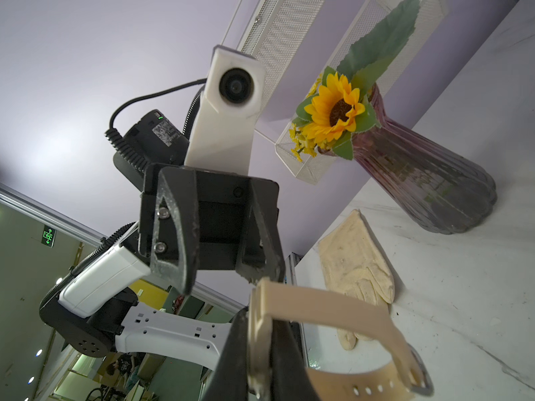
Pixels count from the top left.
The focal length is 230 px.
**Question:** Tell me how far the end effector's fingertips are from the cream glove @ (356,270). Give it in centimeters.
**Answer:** 38.4

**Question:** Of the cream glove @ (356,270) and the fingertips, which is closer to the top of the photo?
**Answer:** The cream glove @ (356,270)

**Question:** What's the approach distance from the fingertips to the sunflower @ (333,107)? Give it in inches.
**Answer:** 8.5

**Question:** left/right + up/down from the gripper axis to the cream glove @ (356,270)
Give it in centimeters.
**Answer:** 18.3 right and 21.8 down

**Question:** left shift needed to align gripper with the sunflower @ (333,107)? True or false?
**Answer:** False

